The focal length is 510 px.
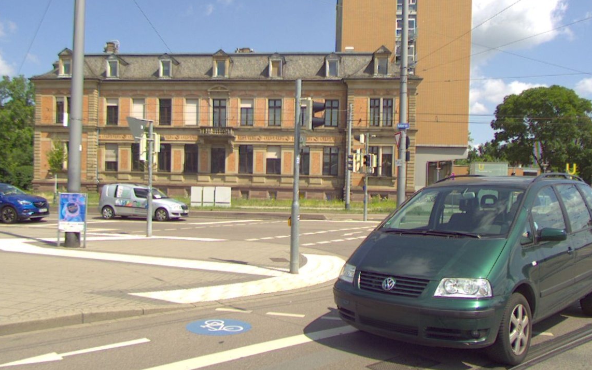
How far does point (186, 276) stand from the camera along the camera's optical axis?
336 inches

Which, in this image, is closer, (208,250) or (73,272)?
(73,272)

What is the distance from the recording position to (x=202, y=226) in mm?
19812

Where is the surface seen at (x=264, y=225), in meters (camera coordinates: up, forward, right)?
(-1.56, 20.47, -1.27)

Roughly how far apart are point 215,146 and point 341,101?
12.3 m

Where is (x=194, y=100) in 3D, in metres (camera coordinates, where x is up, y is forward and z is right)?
(7.59, 47.74, -9.57)

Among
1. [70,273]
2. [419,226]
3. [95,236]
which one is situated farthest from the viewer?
[95,236]

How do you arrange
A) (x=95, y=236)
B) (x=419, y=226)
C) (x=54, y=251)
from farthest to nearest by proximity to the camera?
(x=95, y=236)
(x=54, y=251)
(x=419, y=226)

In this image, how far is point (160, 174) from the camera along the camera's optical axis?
47752mm

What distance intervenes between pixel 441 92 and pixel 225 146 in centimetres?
3806

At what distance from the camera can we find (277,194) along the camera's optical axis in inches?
1850

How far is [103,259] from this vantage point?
32.0 ft

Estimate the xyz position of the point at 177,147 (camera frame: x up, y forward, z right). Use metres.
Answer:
(3.39, 47.62, -11.16)

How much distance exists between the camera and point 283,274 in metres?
9.23

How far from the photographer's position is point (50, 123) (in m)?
47.5

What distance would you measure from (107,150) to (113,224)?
1194 inches

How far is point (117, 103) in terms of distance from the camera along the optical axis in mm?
48004

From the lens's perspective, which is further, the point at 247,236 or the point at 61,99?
the point at 61,99

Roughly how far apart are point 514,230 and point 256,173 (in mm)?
42465

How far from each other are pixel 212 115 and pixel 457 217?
42.5m

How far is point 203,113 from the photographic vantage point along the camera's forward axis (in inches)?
1870

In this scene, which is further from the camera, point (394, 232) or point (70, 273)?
point (70, 273)

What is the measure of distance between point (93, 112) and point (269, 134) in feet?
54.8
